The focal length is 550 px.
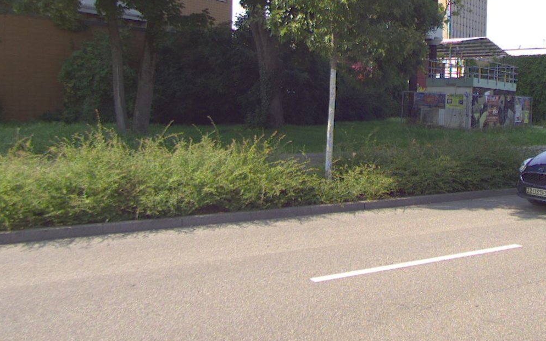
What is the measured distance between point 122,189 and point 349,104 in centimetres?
2553

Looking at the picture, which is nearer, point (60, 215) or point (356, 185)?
point (60, 215)

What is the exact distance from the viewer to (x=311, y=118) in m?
27.8

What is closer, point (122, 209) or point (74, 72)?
point (122, 209)

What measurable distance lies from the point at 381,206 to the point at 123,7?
898cm

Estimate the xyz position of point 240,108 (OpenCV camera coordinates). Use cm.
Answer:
(-155, -299, 2763)

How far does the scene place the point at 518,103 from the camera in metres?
24.6

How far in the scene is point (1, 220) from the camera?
23.5ft

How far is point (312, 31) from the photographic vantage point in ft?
31.0

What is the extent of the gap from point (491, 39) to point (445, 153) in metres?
63.6

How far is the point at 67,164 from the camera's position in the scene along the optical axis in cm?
801

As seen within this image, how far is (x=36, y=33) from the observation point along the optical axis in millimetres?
24628

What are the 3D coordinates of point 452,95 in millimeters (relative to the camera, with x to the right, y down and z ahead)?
(8000, -3165, 23276)

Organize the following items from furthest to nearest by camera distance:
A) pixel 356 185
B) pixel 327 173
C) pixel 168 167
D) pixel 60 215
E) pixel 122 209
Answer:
pixel 327 173 > pixel 356 185 > pixel 168 167 > pixel 122 209 > pixel 60 215

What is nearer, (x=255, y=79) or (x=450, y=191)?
(x=450, y=191)

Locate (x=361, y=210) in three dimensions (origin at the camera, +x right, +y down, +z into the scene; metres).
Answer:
(1.42, 0.61, 8.65)

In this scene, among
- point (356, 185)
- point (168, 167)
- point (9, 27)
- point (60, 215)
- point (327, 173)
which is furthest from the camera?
point (9, 27)

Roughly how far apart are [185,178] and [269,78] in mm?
14173

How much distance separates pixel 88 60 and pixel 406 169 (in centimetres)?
1809

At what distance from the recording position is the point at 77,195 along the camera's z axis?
7.43 m

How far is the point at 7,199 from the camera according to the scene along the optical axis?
7105 millimetres

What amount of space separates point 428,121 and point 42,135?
16.5 metres

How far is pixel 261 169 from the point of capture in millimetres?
8596
